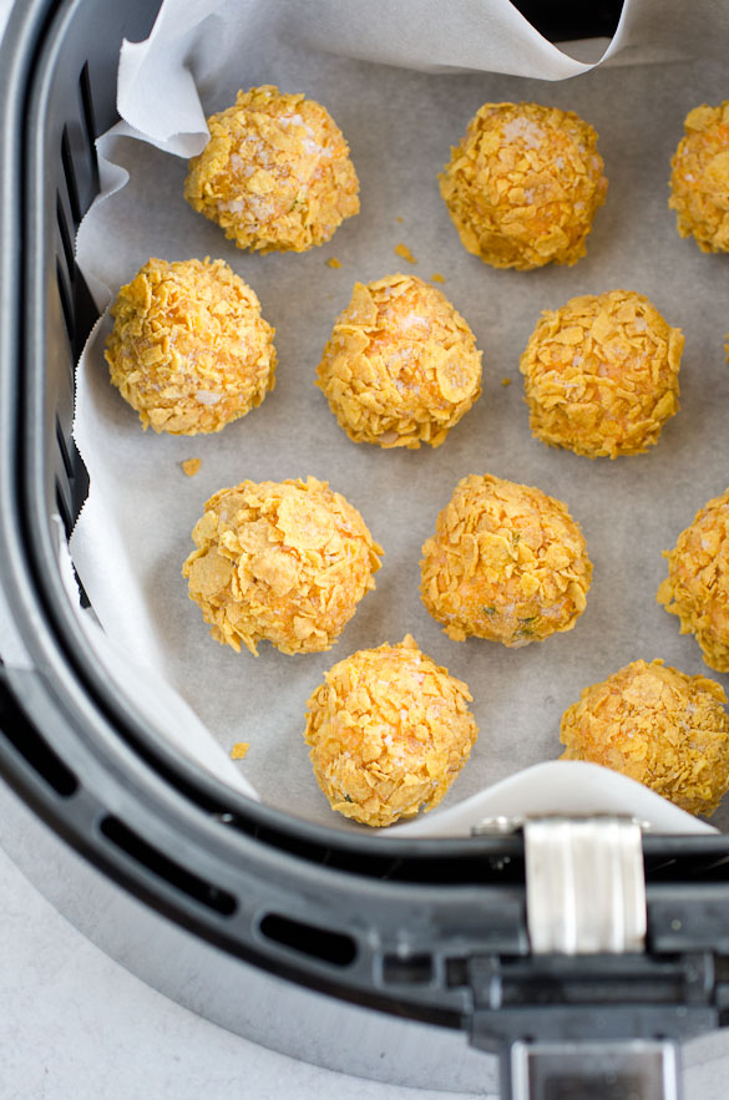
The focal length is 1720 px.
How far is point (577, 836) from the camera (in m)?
0.31
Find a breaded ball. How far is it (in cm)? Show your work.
Pixel: (279, 564)
Edges: (182, 574), (381, 552)
Size in the image = sqrt((381 - 182)^2 + (574 - 552)^2) = 200 px
True size ≈ 4.7 cm
Depth = focal length * true size / size in the image = 1720 * 4.7 / 200 = 40.4 cm
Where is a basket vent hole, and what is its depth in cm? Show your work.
Pixel: (167, 867)
Edges: (101, 822), (233, 912)
Size in the image = sqrt((233 - 101)^2 + (912 - 822)^2) = 160 px
True size ≈ 3.0 cm
Depth = focal length * true size / size in the image = 1720 * 3.0 / 160 = 32.2 cm
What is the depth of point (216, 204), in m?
0.42
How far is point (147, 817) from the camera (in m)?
0.32
